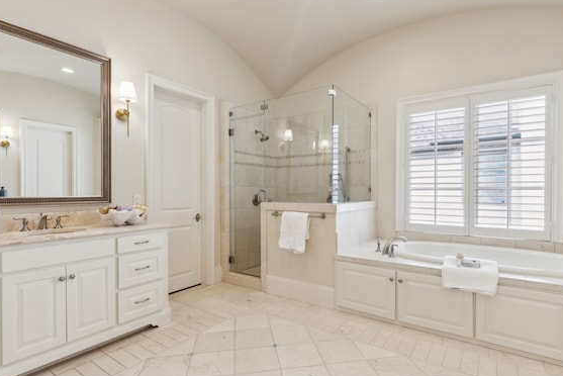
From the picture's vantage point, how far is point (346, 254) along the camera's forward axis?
9.26ft

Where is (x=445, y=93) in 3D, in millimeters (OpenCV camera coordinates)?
(1767, -1016, 3221)

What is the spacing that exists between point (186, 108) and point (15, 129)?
63.8 inches

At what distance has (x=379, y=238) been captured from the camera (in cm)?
362

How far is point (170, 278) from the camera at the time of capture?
3243 mm

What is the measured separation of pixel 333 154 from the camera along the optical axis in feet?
10.6

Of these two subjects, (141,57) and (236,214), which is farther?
(236,214)

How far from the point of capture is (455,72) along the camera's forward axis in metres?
3.20

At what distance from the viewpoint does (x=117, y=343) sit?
7.34ft

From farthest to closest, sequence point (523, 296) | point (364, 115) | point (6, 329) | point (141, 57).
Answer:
point (364, 115)
point (141, 57)
point (523, 296)
point (6, 329)

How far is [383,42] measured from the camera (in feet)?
11.9

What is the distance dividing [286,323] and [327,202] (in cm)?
119

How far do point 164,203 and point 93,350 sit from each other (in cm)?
146

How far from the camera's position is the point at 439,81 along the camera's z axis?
129 inches

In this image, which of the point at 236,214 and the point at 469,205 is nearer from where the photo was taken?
the point at 469,205

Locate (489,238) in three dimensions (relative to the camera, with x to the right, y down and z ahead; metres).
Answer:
(2.10, 0.51, 2.98)

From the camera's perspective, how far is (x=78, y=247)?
6.53 ft

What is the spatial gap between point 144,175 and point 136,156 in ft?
0.64

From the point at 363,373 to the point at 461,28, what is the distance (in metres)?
3.42

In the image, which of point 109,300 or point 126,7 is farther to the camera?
point 126,7

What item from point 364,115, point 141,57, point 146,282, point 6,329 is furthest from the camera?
point 364,115

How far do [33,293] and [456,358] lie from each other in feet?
8.88

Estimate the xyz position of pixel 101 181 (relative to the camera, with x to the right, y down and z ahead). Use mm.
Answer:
(-1528, -53, 2573)
